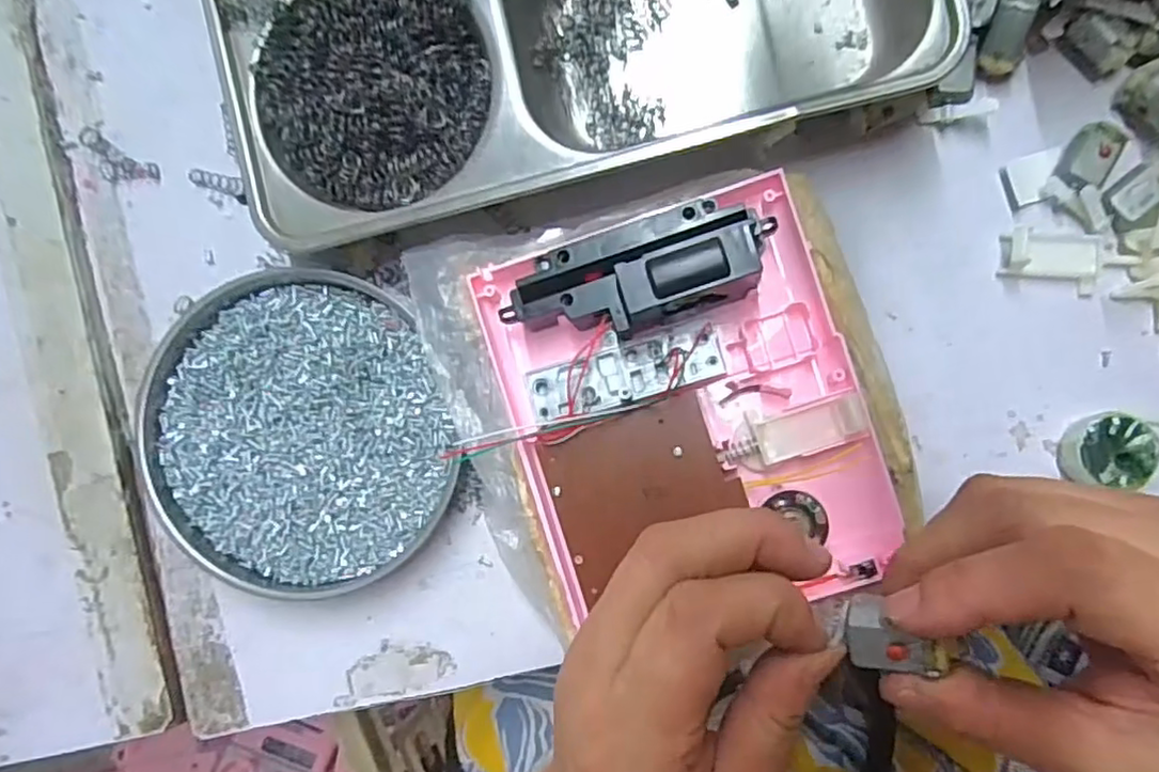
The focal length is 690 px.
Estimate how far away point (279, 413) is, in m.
0.291
